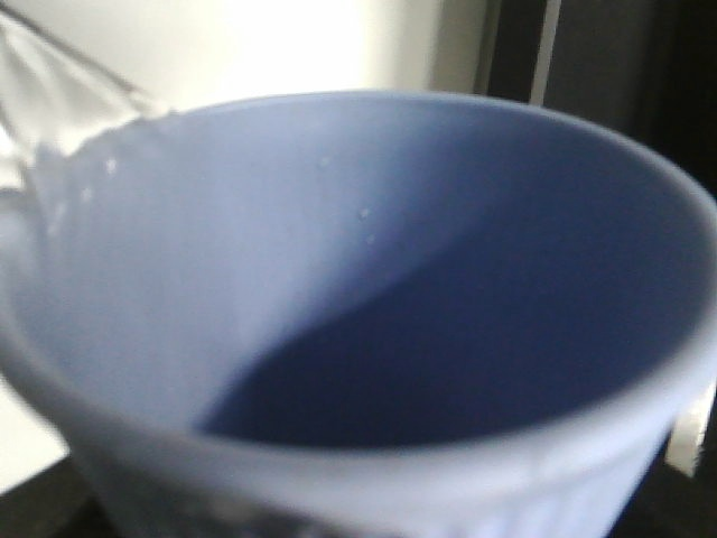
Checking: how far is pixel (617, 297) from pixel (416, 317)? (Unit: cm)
4.0 cm
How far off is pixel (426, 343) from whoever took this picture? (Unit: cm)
10.9 cm
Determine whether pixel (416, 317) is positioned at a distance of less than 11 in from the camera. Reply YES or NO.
YES
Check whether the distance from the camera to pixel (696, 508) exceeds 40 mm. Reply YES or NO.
YES
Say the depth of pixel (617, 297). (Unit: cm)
7.7 cm
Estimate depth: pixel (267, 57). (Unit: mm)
356 mm
